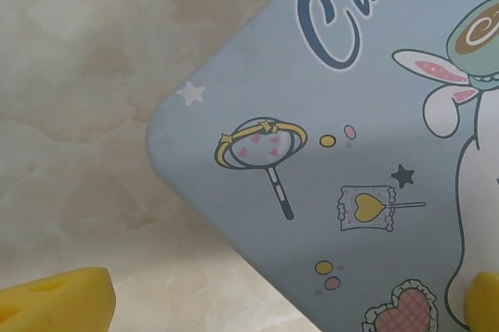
- If we only count the gripper's forward direction, how far is the pale-blue cartoon tin near 370,162 from the fingertips? In inches, please.
- Approx. 0.4 in
- What lateral offset do the fingertips have to make up to be aligned with the pale-blue cartoon tin near 370,162? In inches, please.
- Right: 0.7 in
- wrist view, fingers at the pale-blue cartoon tin near 370,162, up or down?
- Up
